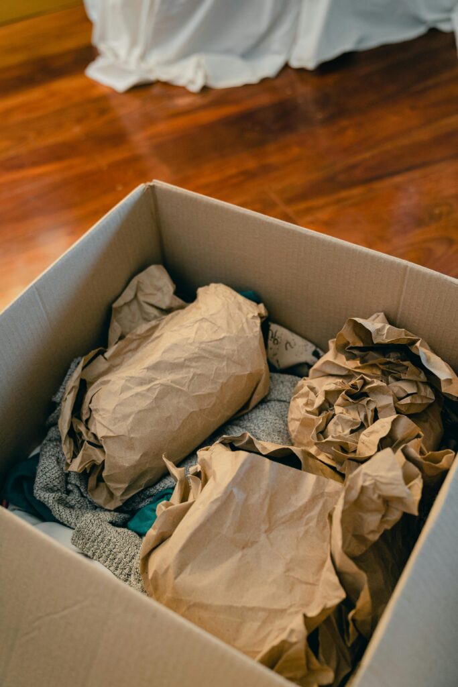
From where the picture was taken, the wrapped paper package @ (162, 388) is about 87 centimeters away.
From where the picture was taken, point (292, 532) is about 74 centimeters away.
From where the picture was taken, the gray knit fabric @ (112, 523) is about 86 centimeters away.
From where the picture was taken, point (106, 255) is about 96 centimeters away.
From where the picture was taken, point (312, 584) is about 72 centimeters away.
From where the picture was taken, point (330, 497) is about 75 centimeters away.
